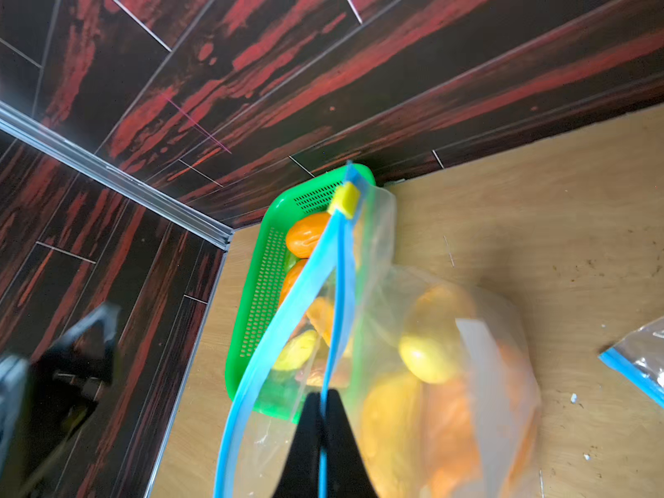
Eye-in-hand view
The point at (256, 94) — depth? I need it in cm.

40 centimeters

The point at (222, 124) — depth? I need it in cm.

46 centimeters

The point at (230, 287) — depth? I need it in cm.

74 centimeters

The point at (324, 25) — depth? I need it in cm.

31 centimeters

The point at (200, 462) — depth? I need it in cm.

55 centimeters

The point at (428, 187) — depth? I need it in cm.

49 centimeters

